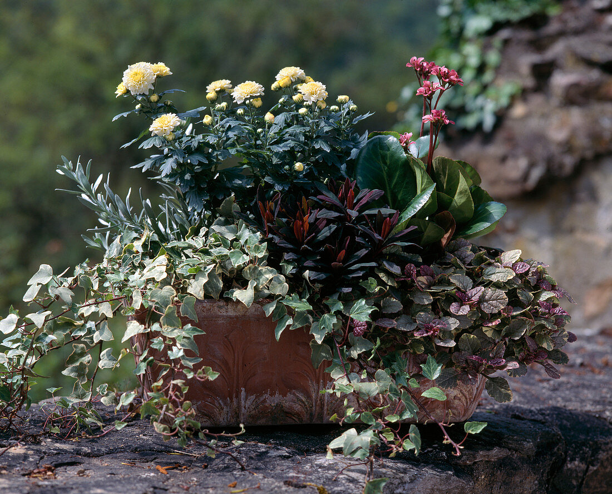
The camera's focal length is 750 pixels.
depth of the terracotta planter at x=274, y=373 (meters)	1.039
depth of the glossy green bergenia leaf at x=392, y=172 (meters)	1.085
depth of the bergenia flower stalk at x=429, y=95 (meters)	1.026
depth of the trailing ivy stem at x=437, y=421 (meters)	0.963
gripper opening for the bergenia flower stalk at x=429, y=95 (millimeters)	63
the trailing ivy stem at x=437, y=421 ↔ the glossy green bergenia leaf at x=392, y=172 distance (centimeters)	35.7
